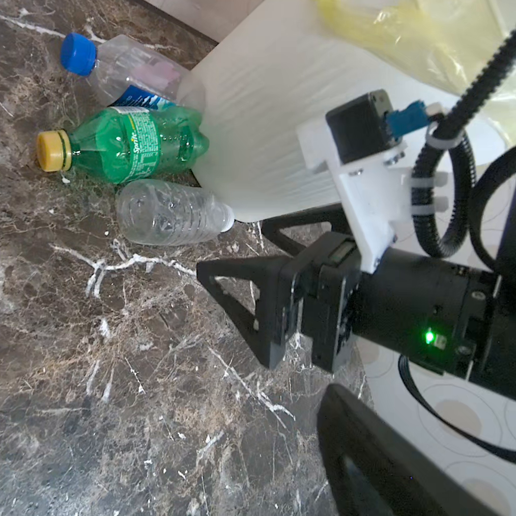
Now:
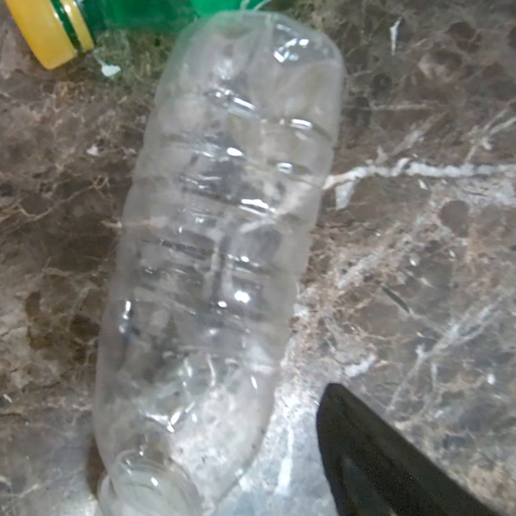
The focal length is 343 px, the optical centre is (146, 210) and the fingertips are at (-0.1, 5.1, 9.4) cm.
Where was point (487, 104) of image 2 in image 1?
[205, 249]
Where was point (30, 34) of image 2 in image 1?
[49, 156]
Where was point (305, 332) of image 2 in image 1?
[125, 323]
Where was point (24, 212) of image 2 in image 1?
[15, 227]
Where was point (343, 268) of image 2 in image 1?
[144, 298]
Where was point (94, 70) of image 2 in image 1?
[59, 178]
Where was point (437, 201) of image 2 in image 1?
[183, 282]
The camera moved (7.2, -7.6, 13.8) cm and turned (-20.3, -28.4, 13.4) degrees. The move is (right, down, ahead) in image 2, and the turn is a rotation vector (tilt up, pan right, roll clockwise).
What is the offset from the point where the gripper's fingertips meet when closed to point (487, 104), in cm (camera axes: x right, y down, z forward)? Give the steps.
Match in image 1: (205, 249)
Lens distortion: small
Corrected for the turn = (205, 249) rotated by (20.3, 28.4, -13.4) degrees = (416, 74)
Parallax in x = 416 - 487 = -71 px
Pixels from centre = 416 - 146 = 270 px
Depth = (focal length × move right - pixels from centre × move ahead) / parallax = (343 × 7.2 - 270 × 13.8) / (-71) = (2469.6 - 3726) / (-71) = -1256.4 / (-71) = 17.7 cm
Right of the camera ≈ 17.7 cm
Down from the camera ≈ -5.2 cm
Offset = (right, down, depth) - fingertips = (17.7, -5.2, 17.7) - (-0.1, 5.1, 9.4) = (17.8, -10.3, 8.3) cm
Between the fingers? no
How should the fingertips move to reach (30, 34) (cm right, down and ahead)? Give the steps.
Match in image 1: (49, 156)
Lens distortion: small
Corrected for the turn = (49, 156) rotated by (20.3, 28.4, -13.4) degrees = (195, 27)
Parallax in x = 195 - 30 = 165 px
Pixels from centre = 195 - 146 = 49 px
Depth = (focal length × move right - pixels from centre × move ahead) / parallax = (343 × 7.2 - 49 × 13.8) / 165 = (2469.6 - 676.2) / 165 = 1793.4 / 165 = 10.9 cm
Right of the camera ≈ -3.7 cm
Down from the camera ≈ -5.2 cm
Offset = (right, down, depth) - fingertips = (-3.7, -5.2, 10.9) - (-0.1, 5.1, 9.4) = (-3.6, -10.3, 1.5) cm
Between the fingers? no
